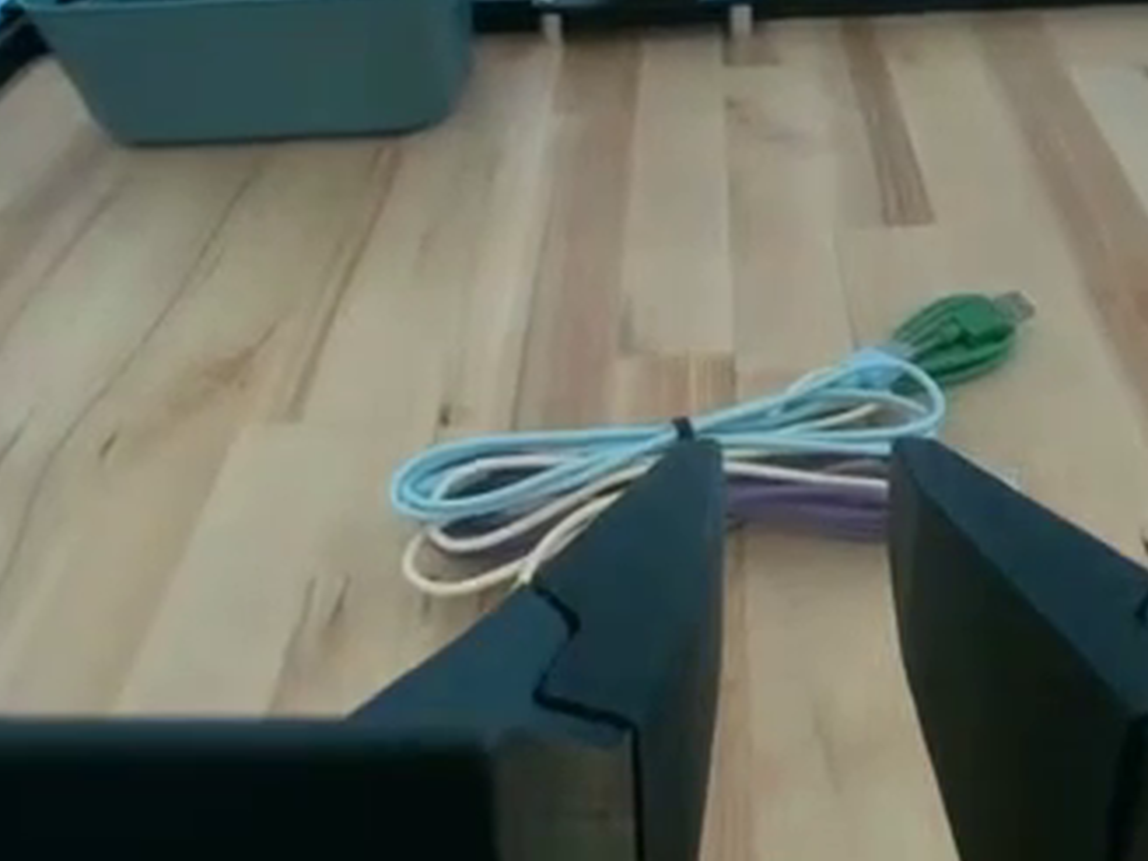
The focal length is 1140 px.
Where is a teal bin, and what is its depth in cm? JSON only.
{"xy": [236, 47], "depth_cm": 54.2}
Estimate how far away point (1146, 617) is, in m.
0.070
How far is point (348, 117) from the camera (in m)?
0.569
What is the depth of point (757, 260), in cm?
47.8
